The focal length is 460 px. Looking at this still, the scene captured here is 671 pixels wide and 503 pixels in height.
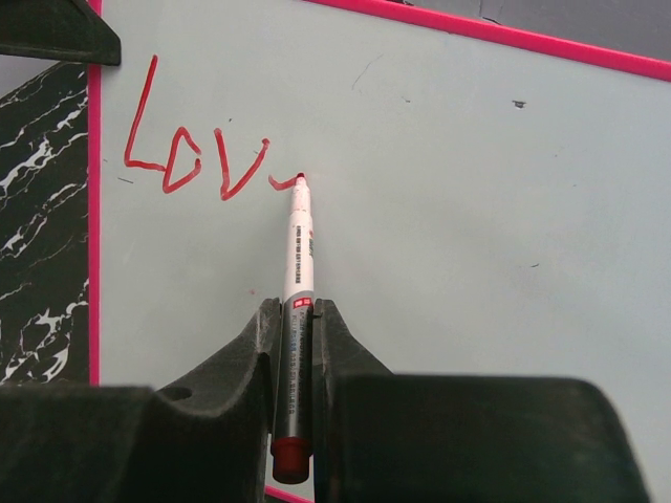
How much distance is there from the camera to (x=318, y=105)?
19.3 centimetres

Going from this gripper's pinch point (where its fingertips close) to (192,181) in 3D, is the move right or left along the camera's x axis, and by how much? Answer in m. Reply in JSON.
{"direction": "left", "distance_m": 0.057}

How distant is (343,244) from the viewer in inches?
8.39

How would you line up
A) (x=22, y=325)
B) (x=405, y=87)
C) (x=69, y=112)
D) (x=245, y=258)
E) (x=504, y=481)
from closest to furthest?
(x=504, y=481)
(x=405, y=87)
(x=245, y=258)
(x=22, y=325)
(x=69, y=112)

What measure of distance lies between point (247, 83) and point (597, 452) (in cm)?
19.5

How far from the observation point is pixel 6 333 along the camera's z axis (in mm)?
345

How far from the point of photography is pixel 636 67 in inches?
6.49

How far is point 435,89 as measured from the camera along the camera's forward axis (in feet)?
0.597

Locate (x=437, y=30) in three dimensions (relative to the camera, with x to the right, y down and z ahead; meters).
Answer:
(0.039, -0.084, 0.175)

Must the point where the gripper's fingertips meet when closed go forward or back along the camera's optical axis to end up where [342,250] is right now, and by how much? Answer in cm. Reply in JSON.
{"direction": "forward", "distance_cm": 6.6}

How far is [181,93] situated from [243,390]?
0.557 ft

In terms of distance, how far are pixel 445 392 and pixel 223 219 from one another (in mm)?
200

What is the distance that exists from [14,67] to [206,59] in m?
0.433

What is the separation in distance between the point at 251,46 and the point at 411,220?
101 millimetres

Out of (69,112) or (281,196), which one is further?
(69,112)

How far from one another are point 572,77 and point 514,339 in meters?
0.114

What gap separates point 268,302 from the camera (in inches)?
5.54

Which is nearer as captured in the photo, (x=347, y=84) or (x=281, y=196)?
(x=347, y=84)

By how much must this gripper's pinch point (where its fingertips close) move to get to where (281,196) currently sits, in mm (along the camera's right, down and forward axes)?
(-13, -45, 62)

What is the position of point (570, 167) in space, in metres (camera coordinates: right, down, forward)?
(0.093, -0.033, 0.181)

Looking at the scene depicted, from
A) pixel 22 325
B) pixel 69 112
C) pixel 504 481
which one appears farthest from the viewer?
pixel 69 112

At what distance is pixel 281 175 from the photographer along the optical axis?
0.681 ft

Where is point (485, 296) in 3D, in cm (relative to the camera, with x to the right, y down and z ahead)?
(6.8, 2.0, 20.8)

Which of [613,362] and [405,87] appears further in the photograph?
[613,362]

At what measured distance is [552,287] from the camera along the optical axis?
0.655ft

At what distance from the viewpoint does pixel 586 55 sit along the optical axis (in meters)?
0.167

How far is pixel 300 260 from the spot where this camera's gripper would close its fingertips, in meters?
0.019
